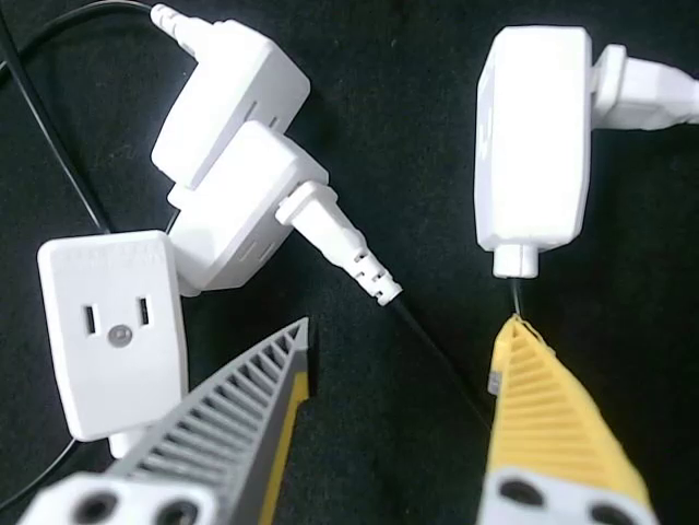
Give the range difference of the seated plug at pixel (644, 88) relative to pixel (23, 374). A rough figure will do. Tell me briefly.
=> Something like -8 cm.
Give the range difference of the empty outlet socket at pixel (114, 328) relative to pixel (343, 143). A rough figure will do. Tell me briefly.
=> Something like -4 cm.
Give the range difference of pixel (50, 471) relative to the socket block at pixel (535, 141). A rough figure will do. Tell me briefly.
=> Something like 7 cm.
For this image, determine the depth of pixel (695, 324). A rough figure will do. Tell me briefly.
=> Somewhere near 12 cm.
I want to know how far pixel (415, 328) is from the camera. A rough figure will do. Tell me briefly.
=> Around 14 cm.
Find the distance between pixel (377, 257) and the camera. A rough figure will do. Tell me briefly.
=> The camera is 15 cm from pixel (377, 257).
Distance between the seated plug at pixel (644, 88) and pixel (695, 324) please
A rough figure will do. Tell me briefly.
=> 6 cm
